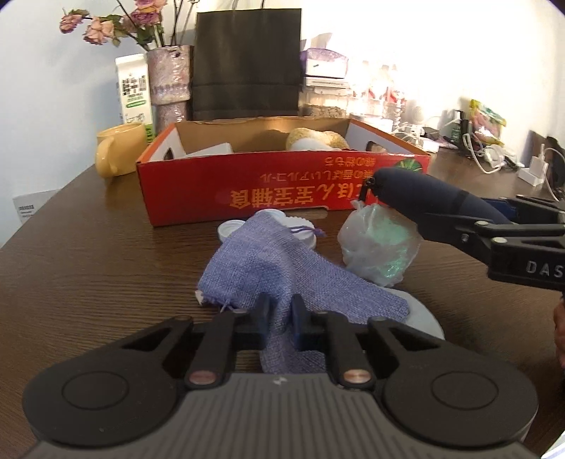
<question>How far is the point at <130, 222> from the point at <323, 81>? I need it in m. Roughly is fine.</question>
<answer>0.49 meters</answer>
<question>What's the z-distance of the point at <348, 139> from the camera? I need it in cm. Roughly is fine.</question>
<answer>46 centimeters</answer>
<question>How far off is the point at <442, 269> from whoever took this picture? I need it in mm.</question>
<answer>212 millimeters</answer>
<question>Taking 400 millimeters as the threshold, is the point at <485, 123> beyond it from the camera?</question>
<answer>yes</answer>
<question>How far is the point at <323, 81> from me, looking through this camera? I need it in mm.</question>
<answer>508 millimeters</answer>
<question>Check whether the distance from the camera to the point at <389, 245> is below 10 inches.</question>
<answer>yes</answer>
